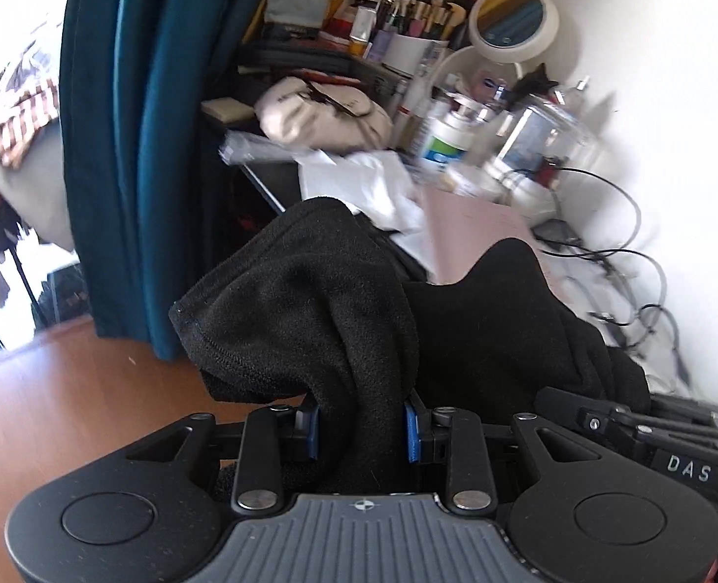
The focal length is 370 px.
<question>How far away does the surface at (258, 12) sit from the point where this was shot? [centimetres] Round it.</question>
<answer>That's 65 cm.</answer>
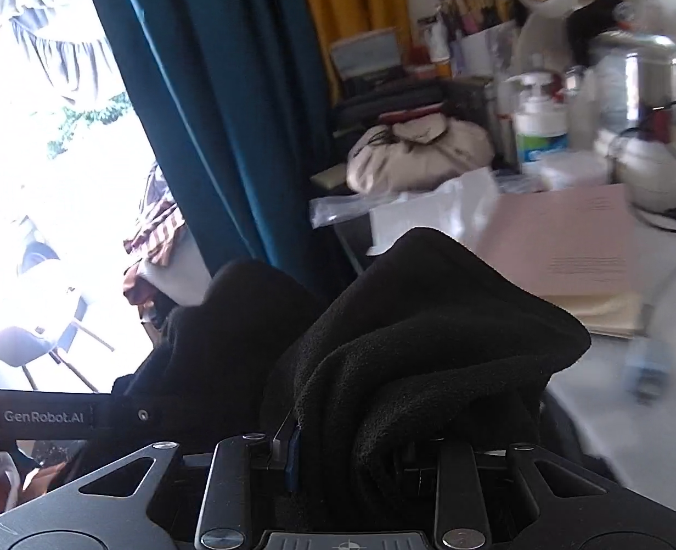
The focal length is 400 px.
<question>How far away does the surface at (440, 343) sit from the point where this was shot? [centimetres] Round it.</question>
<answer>That's 10 cm.</answer>
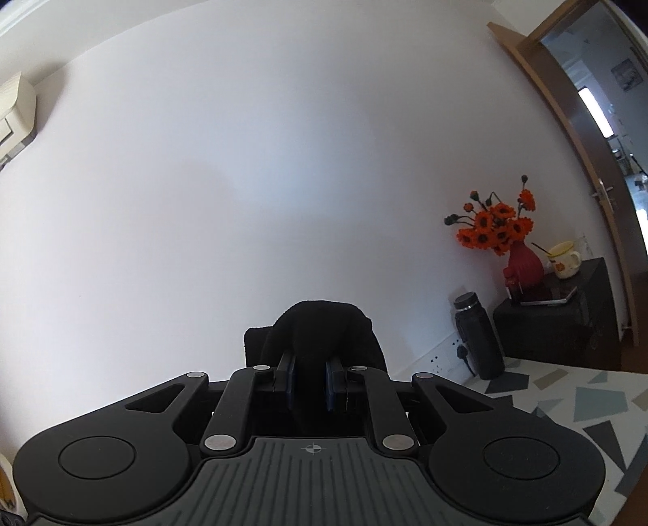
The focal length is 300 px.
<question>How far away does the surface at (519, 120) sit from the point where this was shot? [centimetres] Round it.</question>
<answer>That's 103 cm.</answer>
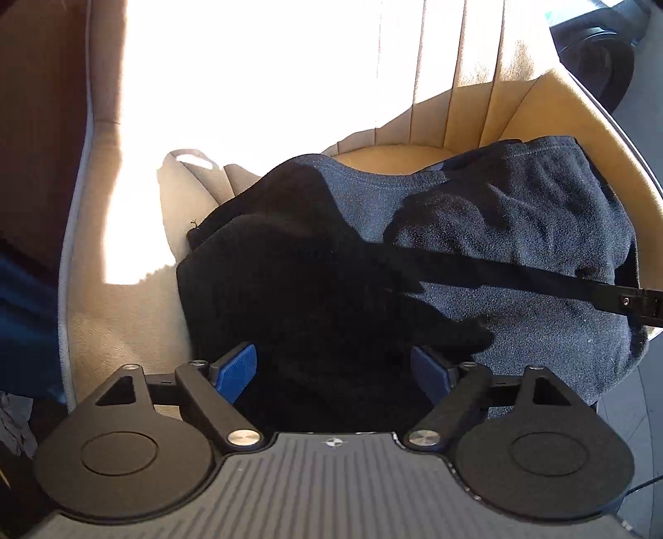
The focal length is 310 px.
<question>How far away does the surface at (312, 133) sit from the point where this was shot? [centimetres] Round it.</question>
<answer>That's 34 cm.</answer>
